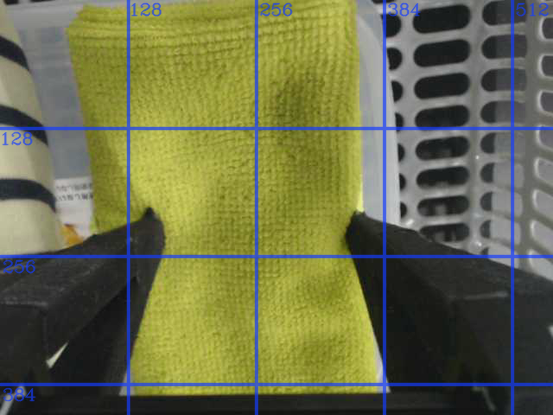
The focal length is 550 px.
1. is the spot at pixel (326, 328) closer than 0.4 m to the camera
yep
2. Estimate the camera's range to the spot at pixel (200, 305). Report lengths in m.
Approximately 0.168 m.
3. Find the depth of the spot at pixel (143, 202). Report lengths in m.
It's about 0.162 m away.
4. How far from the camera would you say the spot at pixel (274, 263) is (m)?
Close to 0.164 m.
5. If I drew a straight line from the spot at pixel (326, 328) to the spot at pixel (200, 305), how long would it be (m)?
It comes to 0.039 m.
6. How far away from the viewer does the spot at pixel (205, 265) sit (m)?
About 0.166 m.
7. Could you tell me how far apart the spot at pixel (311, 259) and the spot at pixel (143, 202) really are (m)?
Close to 0.053 m.
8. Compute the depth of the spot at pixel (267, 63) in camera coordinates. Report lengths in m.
Roughly 0.153 m from the viewpoint.
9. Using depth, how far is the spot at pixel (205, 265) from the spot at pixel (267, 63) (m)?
0.062 m or so.
